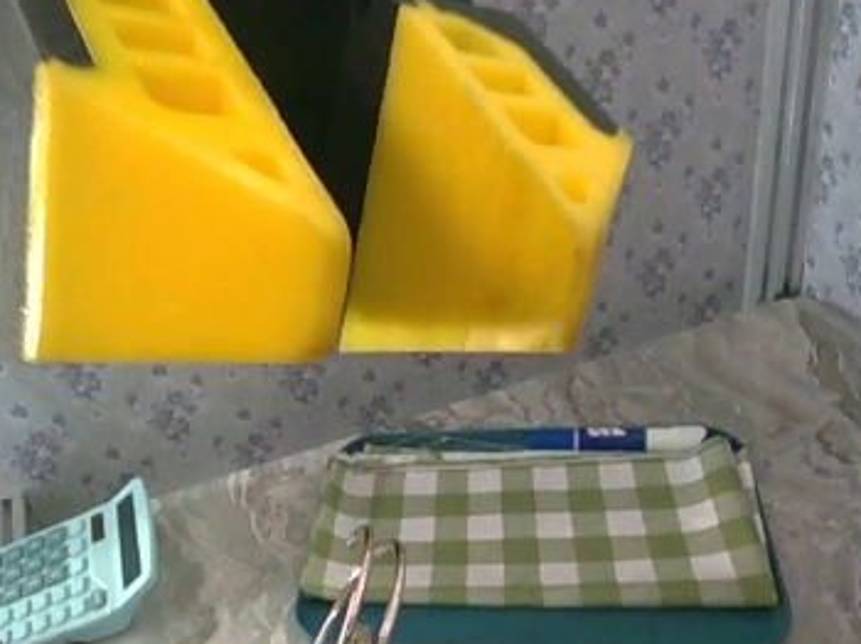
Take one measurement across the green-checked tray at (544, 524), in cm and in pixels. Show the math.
True size ≈ 30.7 cm
Edges: (310, 531), (772, 544)
Size in the image = √((772 - 310)² + (544 - 531)²) = 462 px
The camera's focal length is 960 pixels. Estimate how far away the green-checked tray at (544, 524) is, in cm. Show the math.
Distance = focal length × true size / size in the image = 960 × 30.7 / 462 = 63.8 cm
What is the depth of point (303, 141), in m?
0.172
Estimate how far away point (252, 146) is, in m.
0.101
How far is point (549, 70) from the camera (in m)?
0.148
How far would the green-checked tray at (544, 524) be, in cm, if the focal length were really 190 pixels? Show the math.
Distance = focal length × true size / size in the image = 190 × 30.7 / 462 = 12.6 cm
